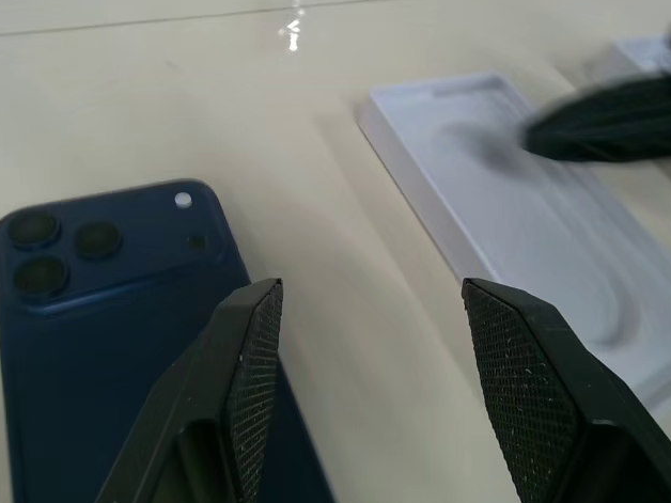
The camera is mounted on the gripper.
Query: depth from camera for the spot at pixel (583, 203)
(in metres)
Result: 0.23 m from the camera.
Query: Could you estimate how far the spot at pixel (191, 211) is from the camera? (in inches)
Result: Around 6 in.
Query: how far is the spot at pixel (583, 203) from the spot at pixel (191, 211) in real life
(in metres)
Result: My estimate is 0.20 m.
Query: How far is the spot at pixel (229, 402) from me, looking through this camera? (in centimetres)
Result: Its depth is about 6 cm.
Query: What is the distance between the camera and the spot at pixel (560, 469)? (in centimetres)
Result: Close to 6 cm.
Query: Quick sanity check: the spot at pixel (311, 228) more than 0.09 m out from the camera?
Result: yes
